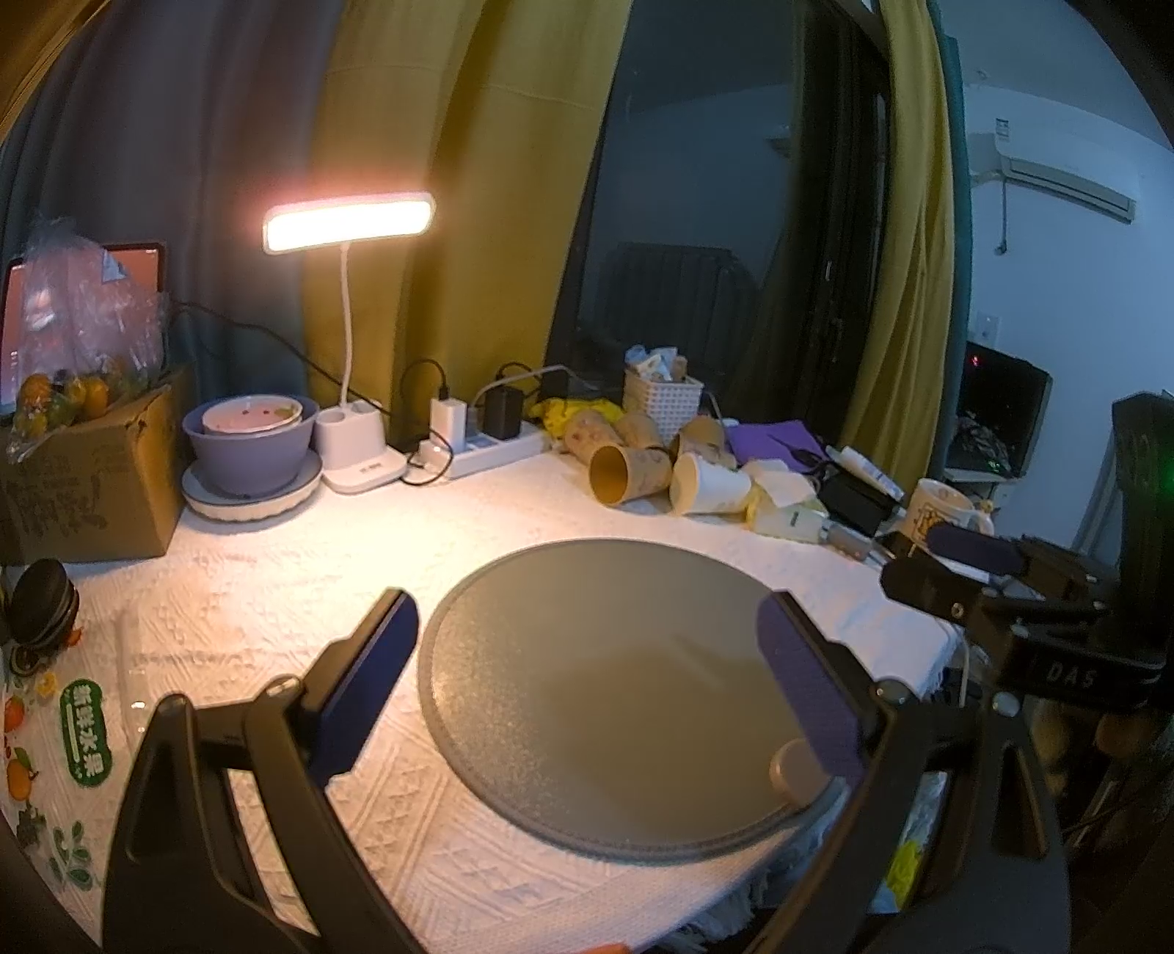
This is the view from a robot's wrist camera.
How long is the brown paper cup at <621, 475> from one end to the other? Answer in meters. Digits only.
0.100
Compare the bowl at <246, 465> with the white basket: which one is closer to the camera?
bowl
Looking at the brown paper cup at <621, 475>, how wide is it? Answer in meters. Digits only.
0.057
